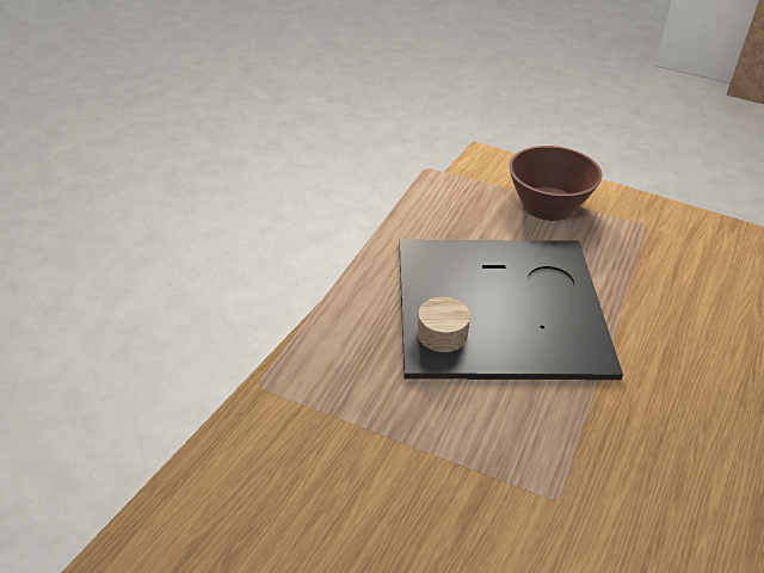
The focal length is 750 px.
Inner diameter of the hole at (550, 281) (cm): 5.3 centimeters
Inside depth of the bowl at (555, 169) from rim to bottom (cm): 4.8 centimeters
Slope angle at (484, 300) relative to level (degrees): 0 degrees
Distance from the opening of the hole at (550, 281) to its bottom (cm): 0.3 centimeters
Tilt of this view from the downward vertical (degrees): 49 degrees
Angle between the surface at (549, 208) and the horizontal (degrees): 65 degrees
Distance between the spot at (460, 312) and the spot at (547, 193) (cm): 22.4 centimeters
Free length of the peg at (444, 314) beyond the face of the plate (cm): 2.9 centimeters
